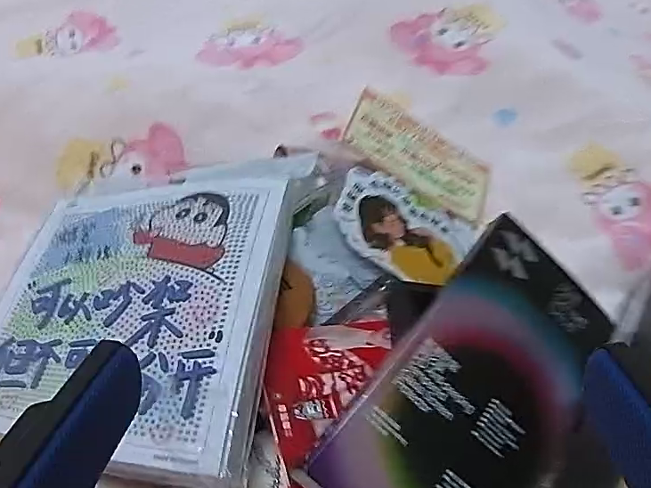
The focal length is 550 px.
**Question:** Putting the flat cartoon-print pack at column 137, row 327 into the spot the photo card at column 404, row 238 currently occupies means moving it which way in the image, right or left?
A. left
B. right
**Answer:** B.

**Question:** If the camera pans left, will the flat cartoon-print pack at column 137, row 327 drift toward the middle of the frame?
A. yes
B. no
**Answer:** A.

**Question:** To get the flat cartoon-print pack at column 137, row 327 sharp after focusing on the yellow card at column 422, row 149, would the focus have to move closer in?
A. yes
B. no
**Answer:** A.

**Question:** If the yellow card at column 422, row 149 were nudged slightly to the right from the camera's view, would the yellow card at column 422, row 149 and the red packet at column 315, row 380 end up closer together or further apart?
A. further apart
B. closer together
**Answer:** A.

